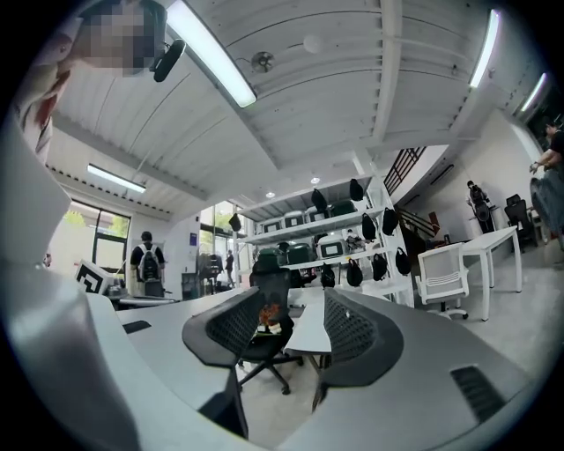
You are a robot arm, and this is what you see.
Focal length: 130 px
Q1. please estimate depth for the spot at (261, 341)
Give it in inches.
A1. 33.2 in

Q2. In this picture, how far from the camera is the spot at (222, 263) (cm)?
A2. 505.6 cm

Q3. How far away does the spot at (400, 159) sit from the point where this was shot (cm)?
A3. 349.5 cm

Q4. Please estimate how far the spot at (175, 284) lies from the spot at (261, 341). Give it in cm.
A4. 409.2 cm

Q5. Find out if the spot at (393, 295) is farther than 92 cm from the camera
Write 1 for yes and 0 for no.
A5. 1

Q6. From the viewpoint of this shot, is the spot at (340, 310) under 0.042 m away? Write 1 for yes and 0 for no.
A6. 0

